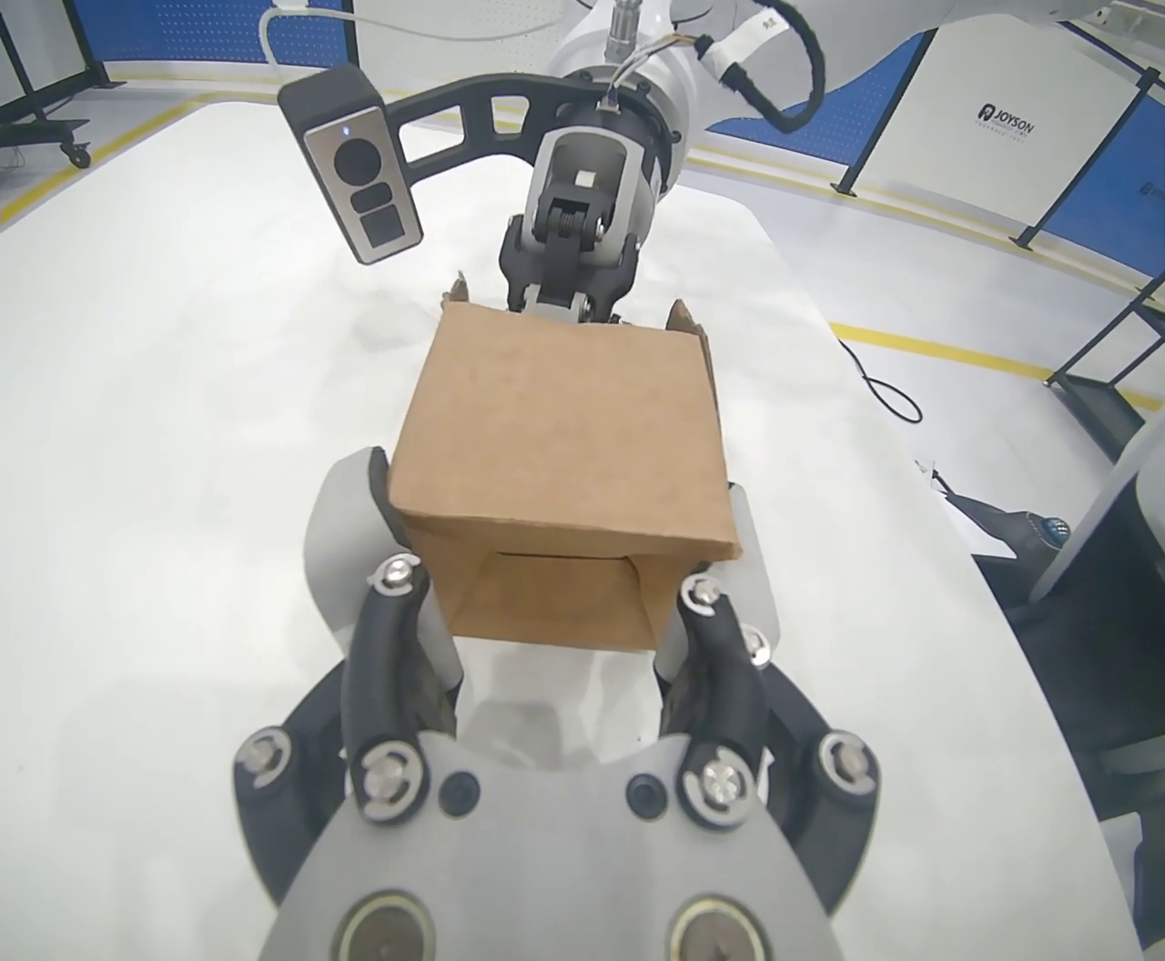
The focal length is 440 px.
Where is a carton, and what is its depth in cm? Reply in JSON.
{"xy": [555, 440], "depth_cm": 10.4}
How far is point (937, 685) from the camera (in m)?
0.174
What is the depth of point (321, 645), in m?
0.141
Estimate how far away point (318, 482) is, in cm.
17.8
